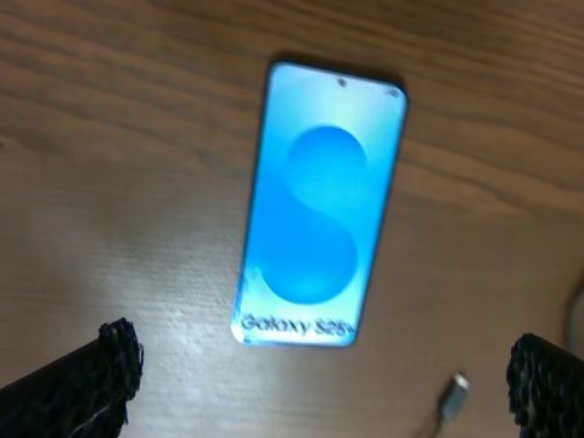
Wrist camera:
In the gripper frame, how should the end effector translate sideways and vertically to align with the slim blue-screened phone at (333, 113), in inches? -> It's 0.2 in right and 1.2 in up in the gripper's frame.
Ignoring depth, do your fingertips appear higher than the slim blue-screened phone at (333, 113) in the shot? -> No.
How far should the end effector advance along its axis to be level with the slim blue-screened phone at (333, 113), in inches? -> About 5.4 in along the axis.
